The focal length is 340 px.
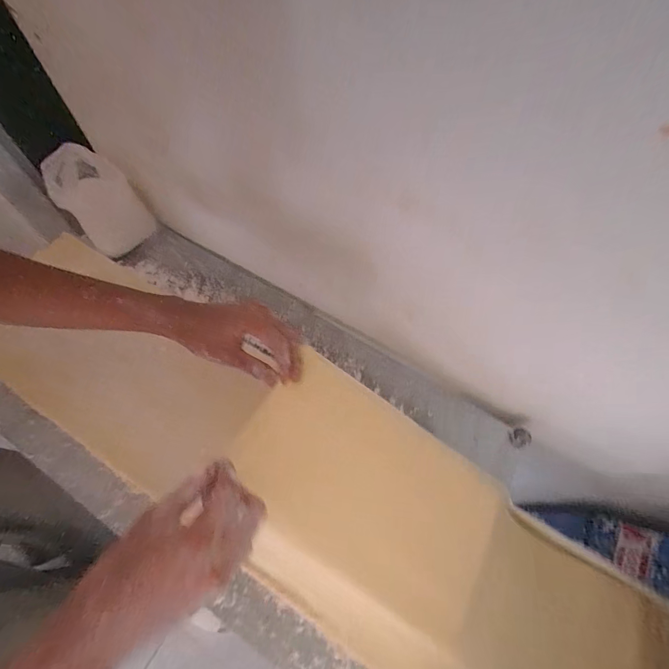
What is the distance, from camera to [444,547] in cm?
39.7

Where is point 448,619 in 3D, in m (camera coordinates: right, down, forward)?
(0.121, 0.304, 0.366)

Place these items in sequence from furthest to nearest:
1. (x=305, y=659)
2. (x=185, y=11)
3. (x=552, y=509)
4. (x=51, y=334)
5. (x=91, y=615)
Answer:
(x=552, y=509) > (x=51, y=334) > (x=305, y=659) > (x=185, y=11) > (x=91, y=615)

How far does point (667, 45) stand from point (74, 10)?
50.4cm

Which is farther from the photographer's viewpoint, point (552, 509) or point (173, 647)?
point (173, 647)

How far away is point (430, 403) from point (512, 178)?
1.081 feet

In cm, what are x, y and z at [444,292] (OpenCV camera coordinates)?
(14.0, -5.3, 43.6)

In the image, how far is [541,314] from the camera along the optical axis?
0.43 metres

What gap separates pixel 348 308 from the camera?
0.53m

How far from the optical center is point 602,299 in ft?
1.30

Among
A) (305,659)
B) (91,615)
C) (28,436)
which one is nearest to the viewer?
(91,615)

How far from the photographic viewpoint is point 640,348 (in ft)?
1.35

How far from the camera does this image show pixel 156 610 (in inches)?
8.89

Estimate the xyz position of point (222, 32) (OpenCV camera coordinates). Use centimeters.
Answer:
(-8.2, -22.2, 25.3)

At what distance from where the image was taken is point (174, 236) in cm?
61.2

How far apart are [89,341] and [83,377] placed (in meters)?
0.05

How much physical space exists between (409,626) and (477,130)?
1.462ft

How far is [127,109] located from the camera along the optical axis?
427 millimetres

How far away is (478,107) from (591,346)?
38.0 cm

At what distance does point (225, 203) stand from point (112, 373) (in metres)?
0.29

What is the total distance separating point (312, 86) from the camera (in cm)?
21.2

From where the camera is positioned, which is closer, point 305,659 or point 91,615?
point 91,615

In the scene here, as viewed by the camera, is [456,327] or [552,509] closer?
[456,327]
